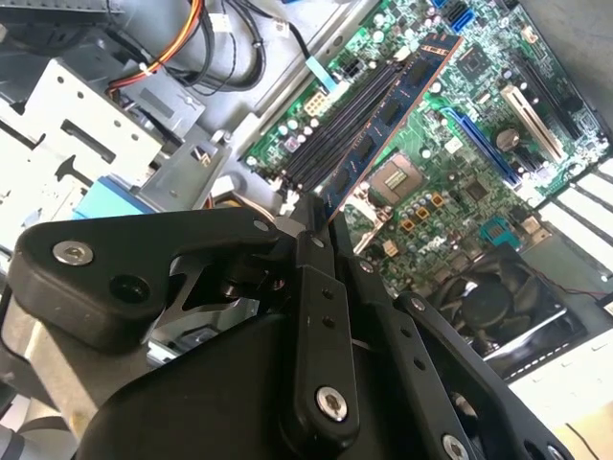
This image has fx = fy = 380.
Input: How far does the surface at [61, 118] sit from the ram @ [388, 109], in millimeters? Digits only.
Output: 161
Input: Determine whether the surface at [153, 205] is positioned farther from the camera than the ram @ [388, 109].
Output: Yes
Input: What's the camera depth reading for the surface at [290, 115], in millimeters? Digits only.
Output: 329
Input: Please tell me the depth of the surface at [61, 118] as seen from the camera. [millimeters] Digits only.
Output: 188
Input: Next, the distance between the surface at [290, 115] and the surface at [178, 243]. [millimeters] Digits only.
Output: 264
